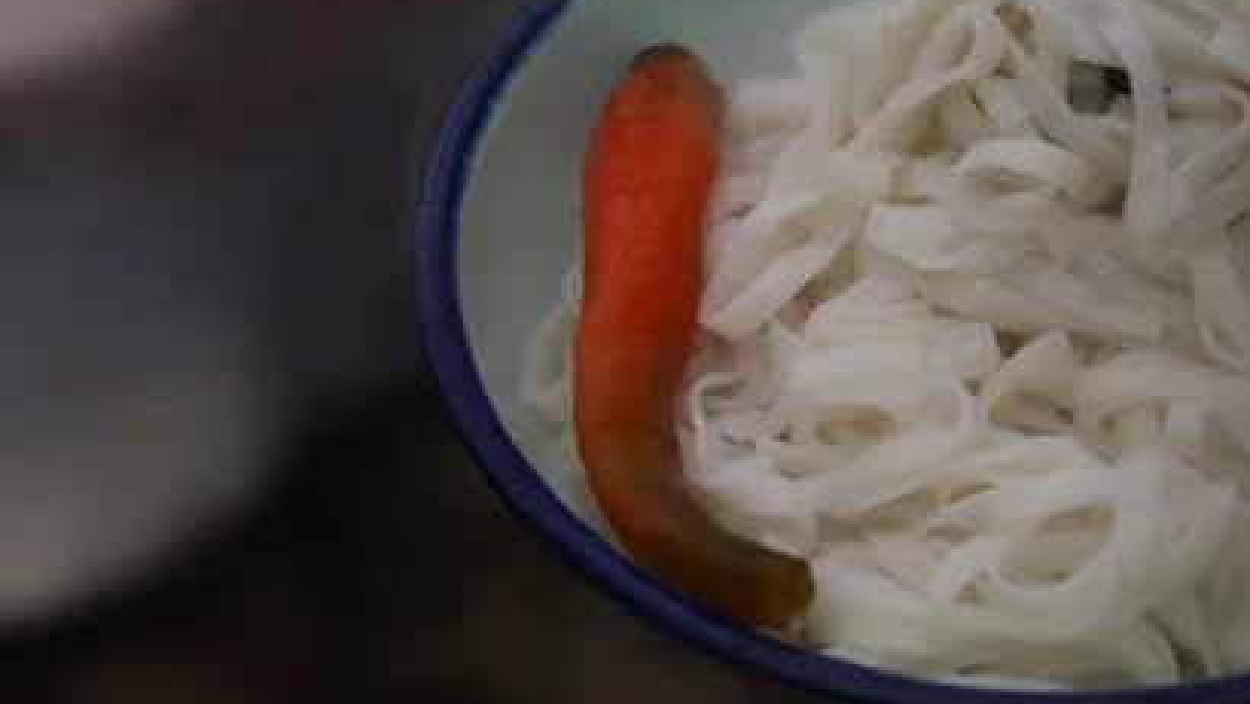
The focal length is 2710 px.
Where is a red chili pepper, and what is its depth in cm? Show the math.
Pixel: (660, 339)
Opposite edges: (635, 59), (690, 595)
Size in the image = √((690 - 635)² + (595 - 59)²) = 539 px
True size ≈ 7.1 cm
Depth = focal length × true size / size in the image = 2710 × 7.1 / 539 = 35.7 cm
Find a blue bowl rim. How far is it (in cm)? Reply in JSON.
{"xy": [971, 699], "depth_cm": 30.5}
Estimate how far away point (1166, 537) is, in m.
0.336
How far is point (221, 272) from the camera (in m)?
0.422
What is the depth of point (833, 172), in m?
0.369
